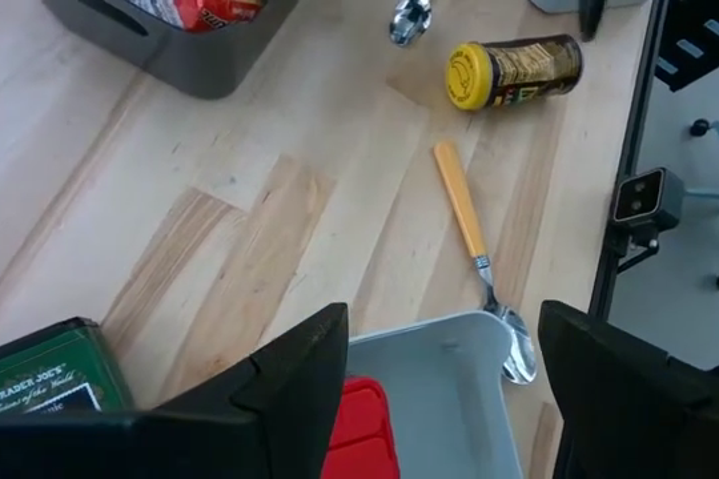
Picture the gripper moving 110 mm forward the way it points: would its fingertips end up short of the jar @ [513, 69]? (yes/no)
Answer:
yes
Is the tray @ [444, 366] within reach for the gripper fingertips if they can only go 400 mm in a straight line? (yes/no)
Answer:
yes
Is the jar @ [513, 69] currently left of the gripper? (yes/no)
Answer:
no
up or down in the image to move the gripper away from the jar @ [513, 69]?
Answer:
down
